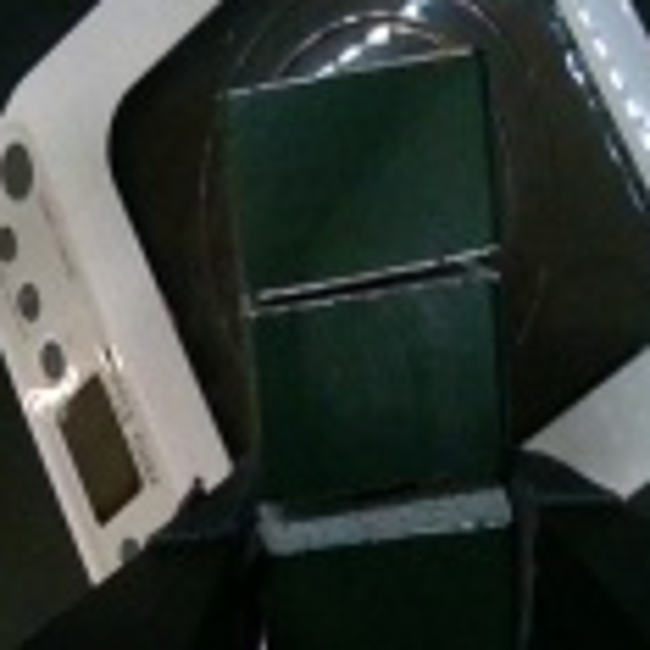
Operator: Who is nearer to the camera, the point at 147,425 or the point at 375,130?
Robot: point at 375,130
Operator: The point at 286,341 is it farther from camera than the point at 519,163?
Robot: no
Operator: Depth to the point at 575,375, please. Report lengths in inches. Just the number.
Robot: 8.9
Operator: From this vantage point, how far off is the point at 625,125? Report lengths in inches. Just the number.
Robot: 8.8
